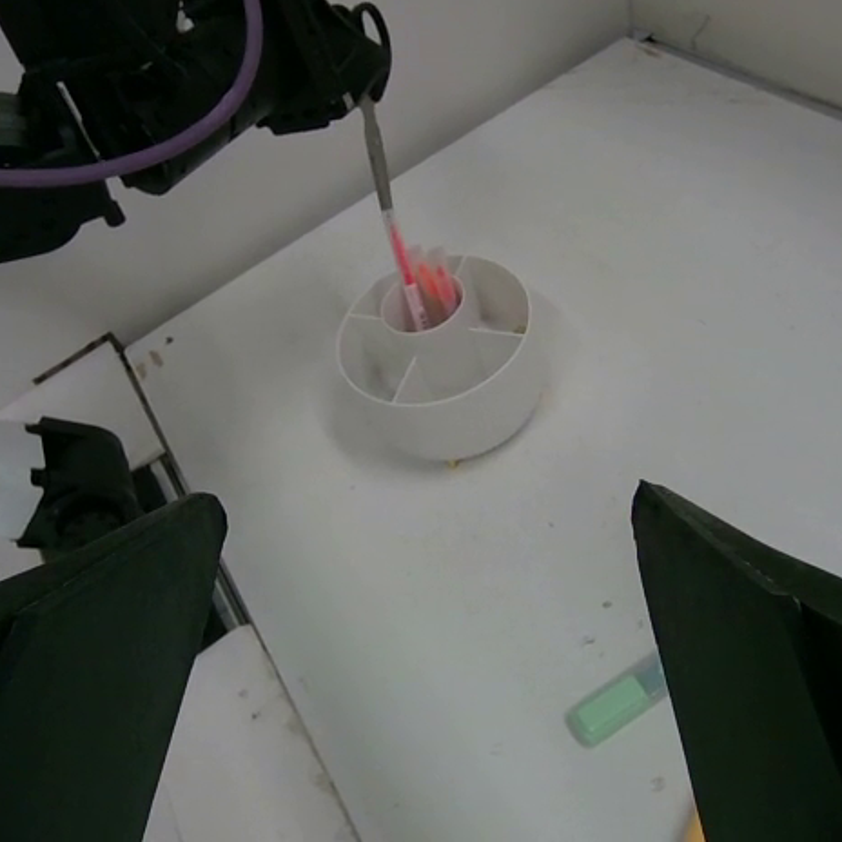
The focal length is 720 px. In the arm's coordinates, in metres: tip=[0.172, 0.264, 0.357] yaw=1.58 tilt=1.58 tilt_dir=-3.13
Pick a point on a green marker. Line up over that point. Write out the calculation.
Green marker: at (607, 710)
Spot straight below the gripper: (589, 821)
Error right in the picture ≈ 0.019 m
Error up in the picture ≈ 0.054 m
Picture right, in the arm's axes = (cos(yaw), sin(yaw)) = (cos(1.58), sin(1.58)) = (-0.009, 1.000)
Picture up, in the arm's axes = (-sin(yaw), cos(yaw)) = (-1.000, -0.009)
Move = error right × picture right + error up × picture up = 0.019 × (-0.009, 1.000) + 0.054 × (-1.000, -0.009) = (-0.054, 0.019) m
Target = tip + move = (0.172, 0.264) + (-0.054, 0.019) = (0.118, 0.283) m
Distance to move = √((-0.054)² + 0.019²) = 0.057 m
Lined up already (within 0.02 m)? 0.057 ≥ 0.02, so no
